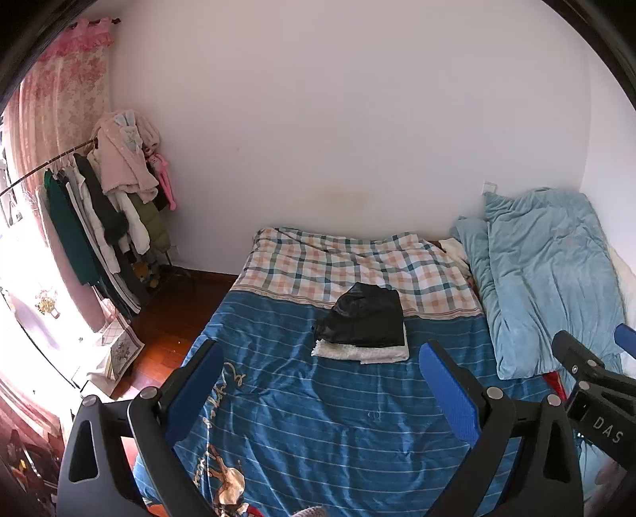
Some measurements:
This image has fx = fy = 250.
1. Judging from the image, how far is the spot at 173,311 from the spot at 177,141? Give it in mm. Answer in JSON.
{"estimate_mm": 1183}
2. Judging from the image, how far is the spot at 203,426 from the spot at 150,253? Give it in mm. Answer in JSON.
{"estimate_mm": 1739}
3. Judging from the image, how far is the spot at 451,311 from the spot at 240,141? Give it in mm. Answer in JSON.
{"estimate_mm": 1331}
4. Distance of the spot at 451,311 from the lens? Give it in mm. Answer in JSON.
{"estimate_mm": 874}
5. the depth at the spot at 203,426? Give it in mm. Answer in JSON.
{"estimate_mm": 541}
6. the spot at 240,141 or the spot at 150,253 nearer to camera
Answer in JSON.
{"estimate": "spot at 240,141"}
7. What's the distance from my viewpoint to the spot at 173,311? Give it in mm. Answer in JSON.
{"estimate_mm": 1533}
